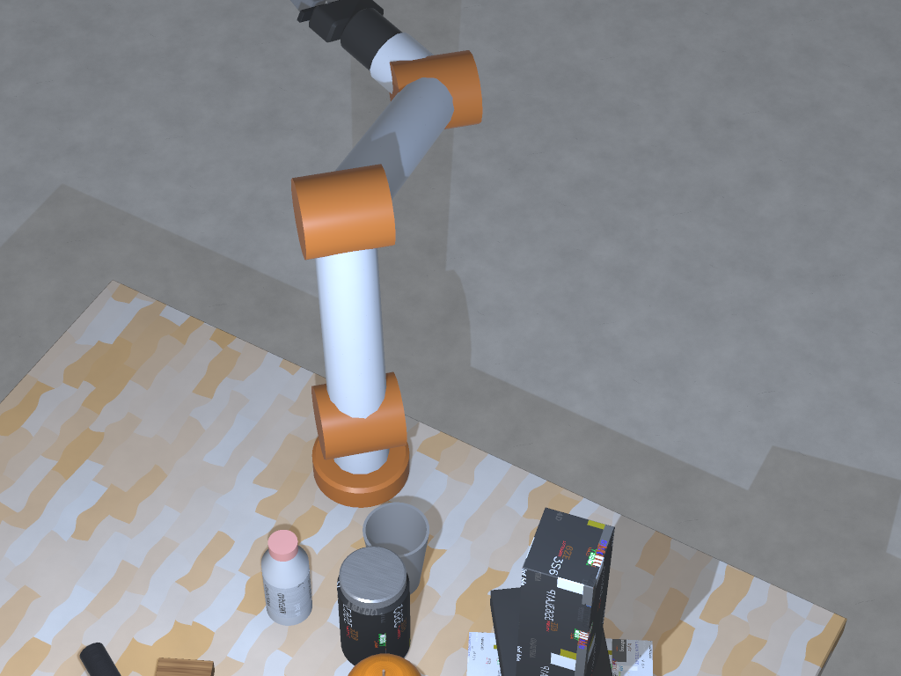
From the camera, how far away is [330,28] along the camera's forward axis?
221.0 centimetres

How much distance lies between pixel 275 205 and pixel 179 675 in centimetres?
142.7

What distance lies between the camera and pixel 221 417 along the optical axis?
228.0 centimetres

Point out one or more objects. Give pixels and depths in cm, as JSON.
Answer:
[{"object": "jar", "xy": [373, 604], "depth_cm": 197.2}, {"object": "bottle", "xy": [286, 579], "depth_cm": 204.1}]

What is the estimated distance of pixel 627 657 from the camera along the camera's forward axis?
80.76 inches

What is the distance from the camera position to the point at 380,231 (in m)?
1.944

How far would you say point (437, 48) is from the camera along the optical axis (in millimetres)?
3606

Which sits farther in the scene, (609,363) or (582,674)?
(609,363)

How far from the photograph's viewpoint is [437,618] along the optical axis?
211.3cm

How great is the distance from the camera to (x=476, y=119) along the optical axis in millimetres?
2192

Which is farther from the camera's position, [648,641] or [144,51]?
[144,51]

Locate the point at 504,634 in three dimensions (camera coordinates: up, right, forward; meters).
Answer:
(-0.299, 0.055, 2.034)

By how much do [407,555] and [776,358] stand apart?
124.6 cm

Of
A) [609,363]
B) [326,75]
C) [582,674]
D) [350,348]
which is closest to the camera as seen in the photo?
[582,674]

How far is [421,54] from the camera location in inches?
86.22

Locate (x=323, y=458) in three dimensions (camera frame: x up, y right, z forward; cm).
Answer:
(-13.1, -13.9, 220.1)

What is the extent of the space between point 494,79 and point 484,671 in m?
1.710

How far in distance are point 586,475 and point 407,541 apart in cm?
91.1
